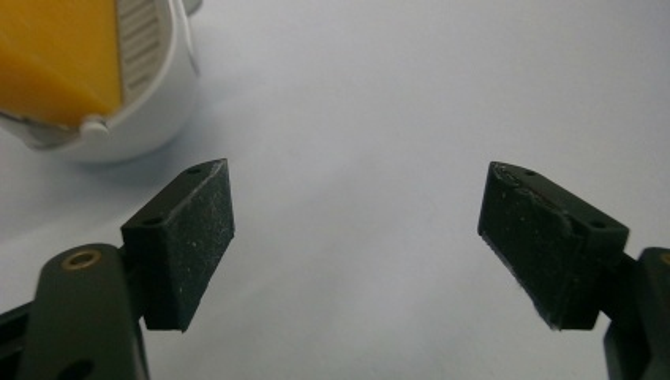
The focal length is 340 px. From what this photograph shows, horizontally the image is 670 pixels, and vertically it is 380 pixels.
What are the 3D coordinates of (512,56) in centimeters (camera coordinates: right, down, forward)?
(14.2, -10.7, 27.2)

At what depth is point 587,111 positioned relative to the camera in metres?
0.26

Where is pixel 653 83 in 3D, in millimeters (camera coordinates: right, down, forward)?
(264, -89, 283)

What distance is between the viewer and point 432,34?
27.1 cm

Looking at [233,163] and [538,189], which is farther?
[233,163]

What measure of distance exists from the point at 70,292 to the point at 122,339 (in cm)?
1.8

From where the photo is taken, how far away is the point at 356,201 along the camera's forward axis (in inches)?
7.52

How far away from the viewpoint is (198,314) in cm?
15.3

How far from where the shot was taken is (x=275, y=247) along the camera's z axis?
172mm

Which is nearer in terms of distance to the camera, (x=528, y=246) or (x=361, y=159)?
(x=528, y=246)

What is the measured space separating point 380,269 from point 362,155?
69 mm

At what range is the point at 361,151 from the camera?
20.8 centimetres

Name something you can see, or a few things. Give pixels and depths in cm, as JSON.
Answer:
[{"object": "yellow sponge", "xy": [54, 54], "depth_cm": 12.6}, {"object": "white holder", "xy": [149, 119], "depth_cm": 14.1}]

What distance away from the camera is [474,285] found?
178mm

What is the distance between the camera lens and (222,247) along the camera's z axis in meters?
0.10

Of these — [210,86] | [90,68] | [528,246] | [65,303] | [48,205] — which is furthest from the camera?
[210,86]

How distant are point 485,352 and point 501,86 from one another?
0.612 feet
